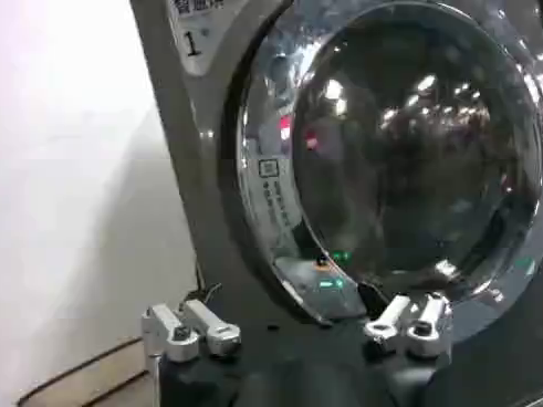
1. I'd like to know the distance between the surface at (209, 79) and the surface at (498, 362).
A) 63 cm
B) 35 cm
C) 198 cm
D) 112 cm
A
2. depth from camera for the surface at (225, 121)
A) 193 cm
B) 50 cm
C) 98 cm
B
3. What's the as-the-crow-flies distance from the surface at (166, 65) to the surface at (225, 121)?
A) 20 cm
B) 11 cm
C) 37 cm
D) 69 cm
B
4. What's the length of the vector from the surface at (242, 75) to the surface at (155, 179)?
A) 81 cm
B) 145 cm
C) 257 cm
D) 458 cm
A
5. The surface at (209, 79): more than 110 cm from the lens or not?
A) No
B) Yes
A
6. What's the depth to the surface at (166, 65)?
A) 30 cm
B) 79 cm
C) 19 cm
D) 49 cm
D
